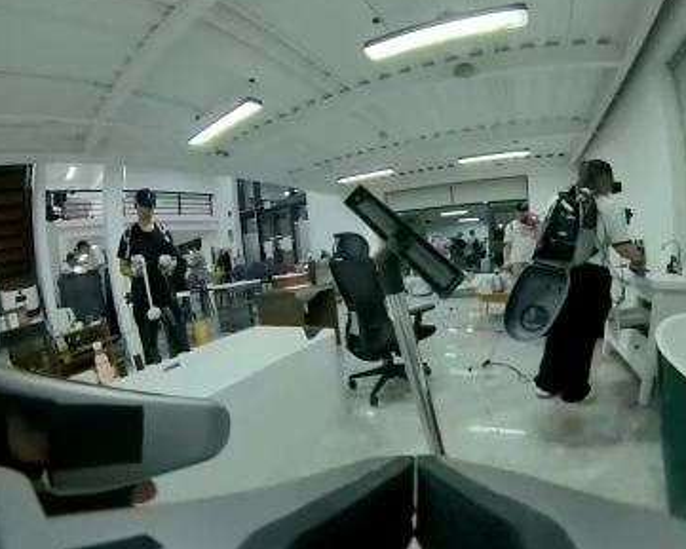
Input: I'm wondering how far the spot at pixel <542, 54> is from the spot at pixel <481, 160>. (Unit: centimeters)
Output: Just about 242.3cm.
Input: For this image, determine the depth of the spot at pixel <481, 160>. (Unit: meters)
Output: Depth: 4.308m.
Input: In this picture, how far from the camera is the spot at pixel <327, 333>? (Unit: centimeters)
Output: Depth: 175.5cm.
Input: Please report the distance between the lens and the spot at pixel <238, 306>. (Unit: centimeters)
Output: Its depth is about 497.7cm.
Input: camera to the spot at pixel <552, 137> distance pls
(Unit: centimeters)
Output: The spot at pixel <552, 137> sits about 351.4cm away.
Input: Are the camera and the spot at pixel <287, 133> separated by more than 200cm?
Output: yes
